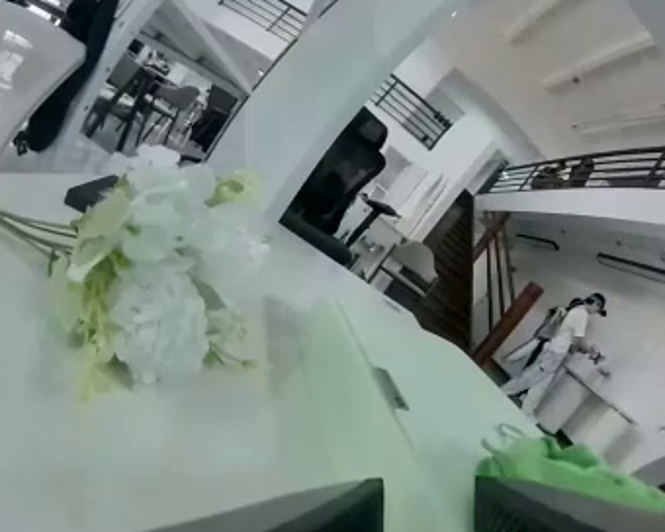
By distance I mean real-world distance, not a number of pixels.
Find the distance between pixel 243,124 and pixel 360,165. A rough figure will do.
around 0.99 m
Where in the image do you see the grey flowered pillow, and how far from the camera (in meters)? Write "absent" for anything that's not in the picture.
absent
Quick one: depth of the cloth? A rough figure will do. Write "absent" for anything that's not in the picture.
around 0.07 m
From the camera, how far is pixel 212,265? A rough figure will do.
around 0.16 m
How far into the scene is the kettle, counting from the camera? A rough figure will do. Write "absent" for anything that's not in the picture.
absent
